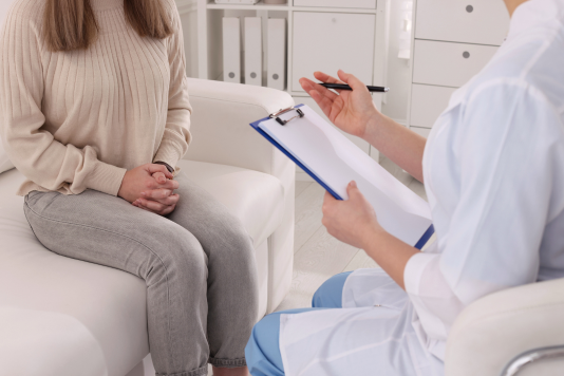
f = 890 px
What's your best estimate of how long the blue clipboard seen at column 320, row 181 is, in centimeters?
Roughly 30.5 cm
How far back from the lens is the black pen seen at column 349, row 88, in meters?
Roughly 1.417 m
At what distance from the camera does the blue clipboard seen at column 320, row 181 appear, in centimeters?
Roughly 123.5 cm
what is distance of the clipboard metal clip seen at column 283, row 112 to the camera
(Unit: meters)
Roughly 1.381 m
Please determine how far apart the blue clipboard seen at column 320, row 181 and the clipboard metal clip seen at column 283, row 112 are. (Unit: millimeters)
Roughly 188 mm
